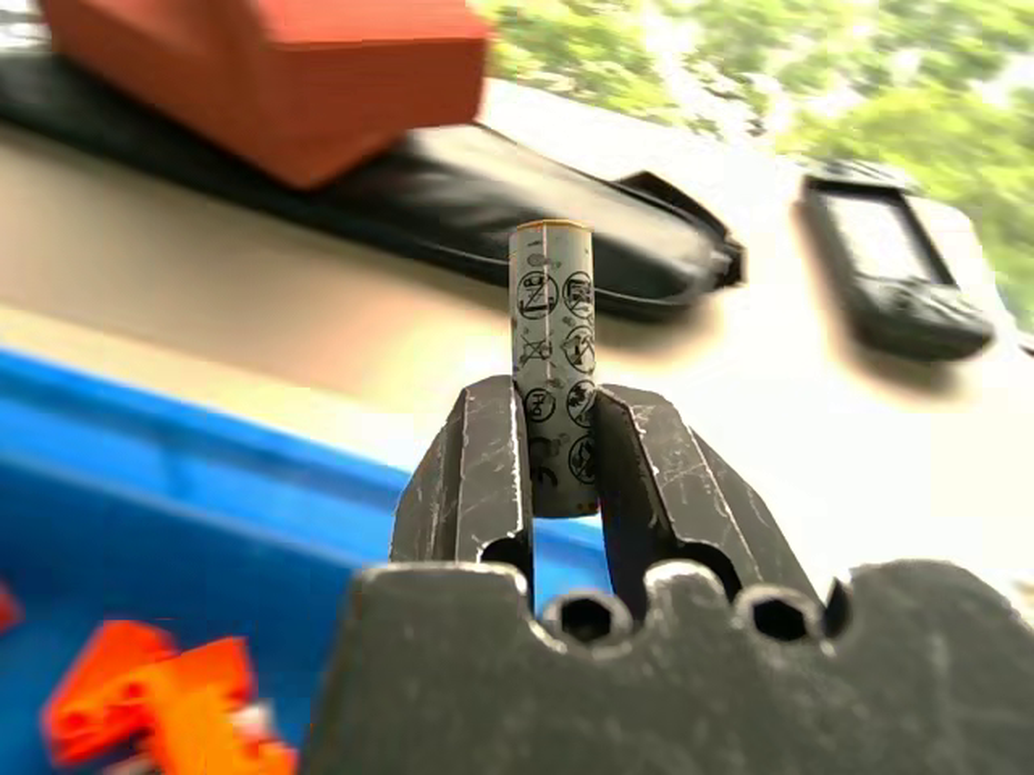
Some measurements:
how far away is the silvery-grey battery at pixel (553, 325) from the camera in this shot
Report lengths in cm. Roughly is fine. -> 10 centimetres.
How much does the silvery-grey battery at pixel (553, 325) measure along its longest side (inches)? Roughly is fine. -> 2 inches.
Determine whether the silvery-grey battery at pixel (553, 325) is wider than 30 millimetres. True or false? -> False.
